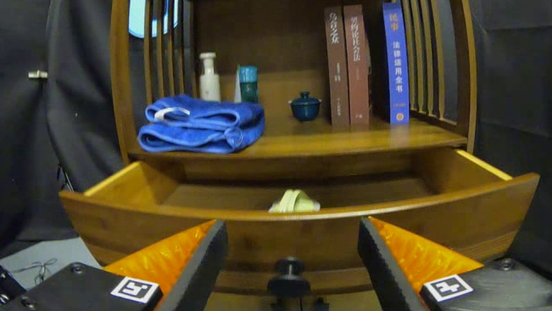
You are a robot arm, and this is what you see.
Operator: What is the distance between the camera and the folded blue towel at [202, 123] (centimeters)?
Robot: 39.7 centimeters
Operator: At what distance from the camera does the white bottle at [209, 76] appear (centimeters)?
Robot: 56.6 centimeters
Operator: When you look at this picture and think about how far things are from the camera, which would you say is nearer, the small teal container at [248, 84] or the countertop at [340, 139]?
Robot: The countertop
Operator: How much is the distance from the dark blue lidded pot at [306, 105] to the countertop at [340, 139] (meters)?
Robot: 0.174 meters
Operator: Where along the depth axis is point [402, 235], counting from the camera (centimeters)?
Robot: 11.7 centimeters
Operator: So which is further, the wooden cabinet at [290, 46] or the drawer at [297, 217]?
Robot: The wooden cabinet
